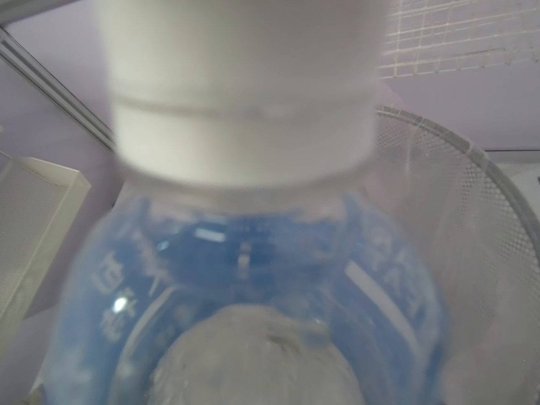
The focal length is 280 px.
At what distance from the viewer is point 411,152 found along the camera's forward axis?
9.36 inches

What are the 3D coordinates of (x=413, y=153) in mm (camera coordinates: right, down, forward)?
(117, -38, 237)

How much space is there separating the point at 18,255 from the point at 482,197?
69.3 cm

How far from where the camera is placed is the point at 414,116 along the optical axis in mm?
226

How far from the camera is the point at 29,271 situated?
1.381 feet

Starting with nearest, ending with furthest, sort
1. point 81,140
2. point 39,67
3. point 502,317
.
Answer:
point 502,317 → point 39,67 → point 81,140

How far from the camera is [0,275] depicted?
48.1 cm

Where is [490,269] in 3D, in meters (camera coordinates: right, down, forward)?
(0.146, 0.041, 0.199)

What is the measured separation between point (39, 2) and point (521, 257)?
0.612 metres

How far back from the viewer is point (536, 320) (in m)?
0.161

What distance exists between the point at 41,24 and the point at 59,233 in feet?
1.107

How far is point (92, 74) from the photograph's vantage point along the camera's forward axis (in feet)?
1.697

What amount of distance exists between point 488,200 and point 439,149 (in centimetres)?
4.6

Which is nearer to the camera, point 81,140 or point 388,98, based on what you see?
point 388,98

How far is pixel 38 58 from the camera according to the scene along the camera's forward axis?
1.653 ft

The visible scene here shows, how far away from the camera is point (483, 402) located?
15.6cm

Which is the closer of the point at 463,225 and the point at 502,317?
the point at 502,317

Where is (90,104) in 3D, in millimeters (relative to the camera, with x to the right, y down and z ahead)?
(-409, -209, 598)

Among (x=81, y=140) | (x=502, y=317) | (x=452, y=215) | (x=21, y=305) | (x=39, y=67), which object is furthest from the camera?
(x=81, y=140)

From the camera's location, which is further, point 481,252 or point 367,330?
point 481,252

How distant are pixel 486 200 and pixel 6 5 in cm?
65.1

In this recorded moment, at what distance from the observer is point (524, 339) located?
0.163 m

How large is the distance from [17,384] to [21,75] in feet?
1.887
